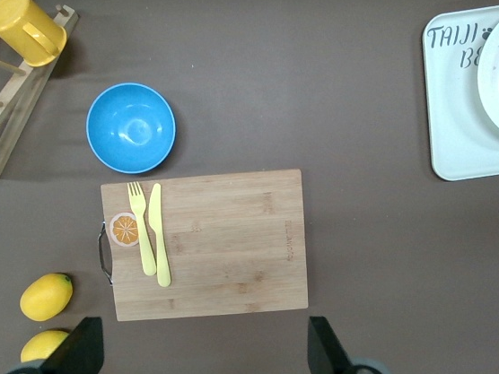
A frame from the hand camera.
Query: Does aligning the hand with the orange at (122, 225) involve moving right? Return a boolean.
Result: False
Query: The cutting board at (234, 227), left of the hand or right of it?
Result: Right
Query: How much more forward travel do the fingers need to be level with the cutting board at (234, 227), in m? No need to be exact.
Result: 0.41 m
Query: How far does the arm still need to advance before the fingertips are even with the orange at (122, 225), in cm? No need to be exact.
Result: 40 cm
